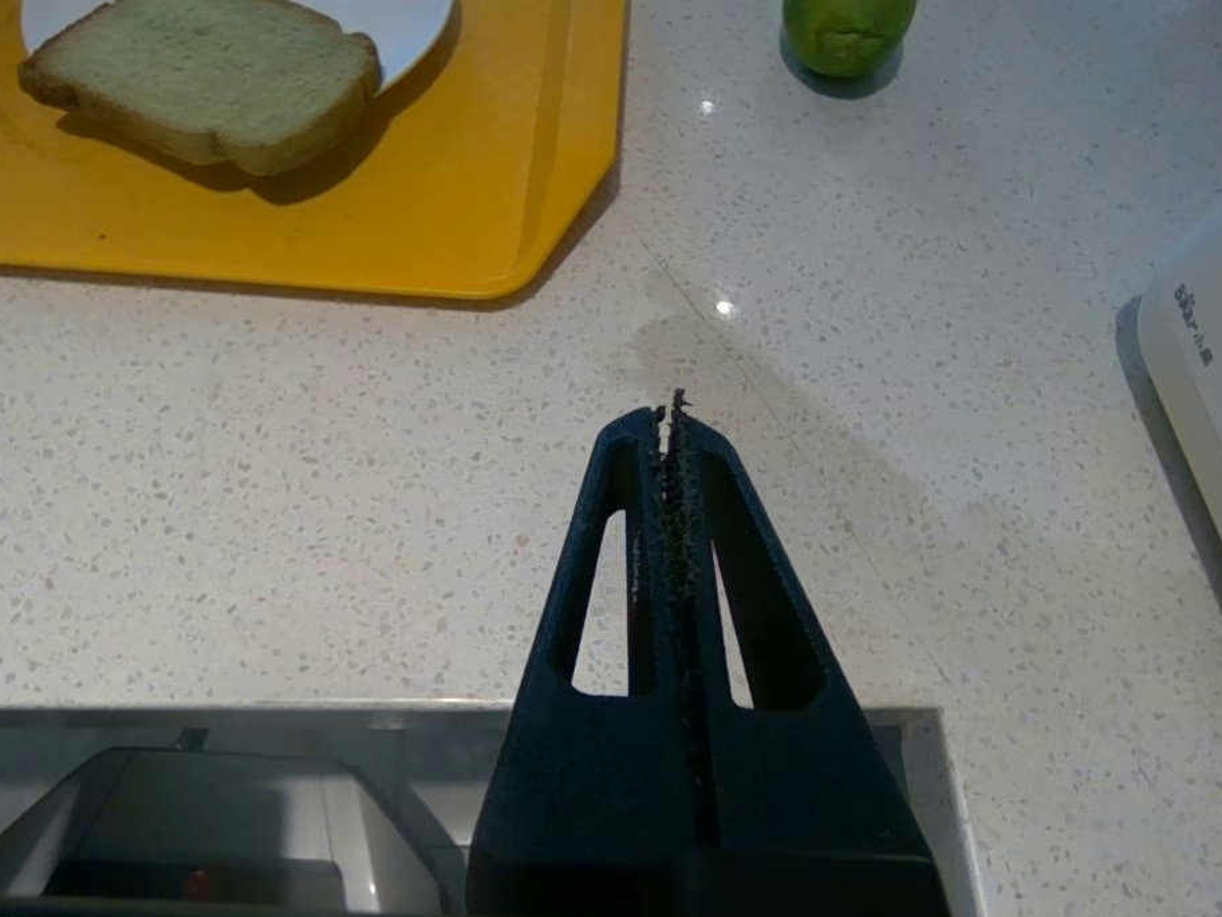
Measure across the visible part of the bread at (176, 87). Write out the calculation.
Actual size ~ 15.4 cm
Edges: (23, 87), (378, 87)
Size in the image = 378 - 23 = 355 px
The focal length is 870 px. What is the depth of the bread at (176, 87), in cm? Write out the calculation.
Depth = focal length * actual size / size in the image = 870 * 15.4 / 355 = 37.7 cm
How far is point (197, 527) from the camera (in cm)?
31.7
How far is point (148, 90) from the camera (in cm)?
37.0
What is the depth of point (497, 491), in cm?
32.9
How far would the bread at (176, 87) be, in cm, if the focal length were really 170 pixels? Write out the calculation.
Depth = focal length * actual size / size in the image = 170 * 15.4 / 355 = 7.4 cm
